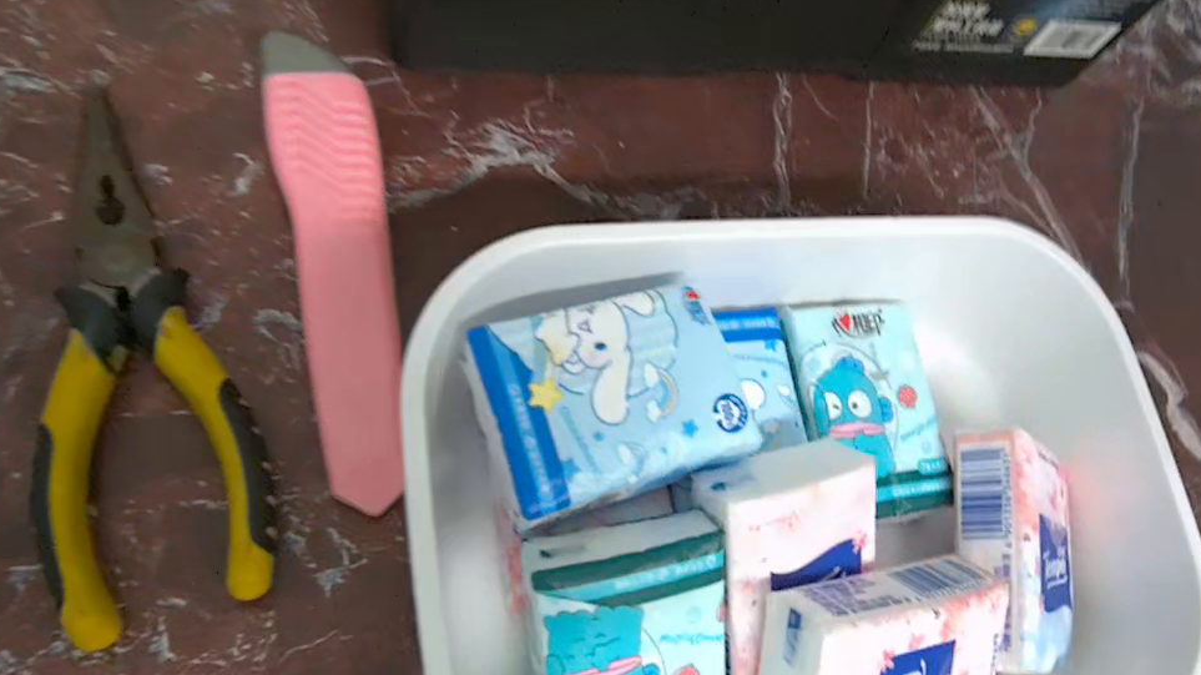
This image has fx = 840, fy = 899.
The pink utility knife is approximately 0.028 metres in width.
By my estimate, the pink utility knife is 0.281 metres from the camera.
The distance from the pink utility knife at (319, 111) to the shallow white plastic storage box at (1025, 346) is 0.266 metres.
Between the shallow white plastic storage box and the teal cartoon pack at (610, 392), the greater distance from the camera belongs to the shallow white plastic storage box.
